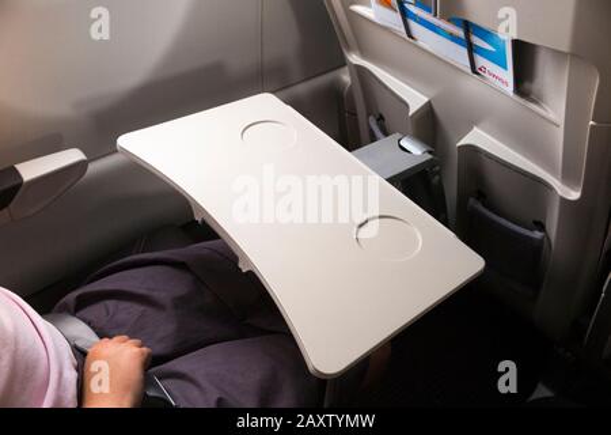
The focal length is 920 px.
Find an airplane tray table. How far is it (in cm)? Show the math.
Position in the image: (308, 254)
Endpoints: (170, 121), (422, 314)
Size in the image = √((422 - 170)² + (314 - 121)²) = 317 px
True size ≈ 37.0 cm
Depth = focal length × true size / size in the image = 920 × 37.0 / 317 = 107.4 cm
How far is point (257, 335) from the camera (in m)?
1.19
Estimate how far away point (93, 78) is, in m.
1.31
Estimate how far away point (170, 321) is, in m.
1.17
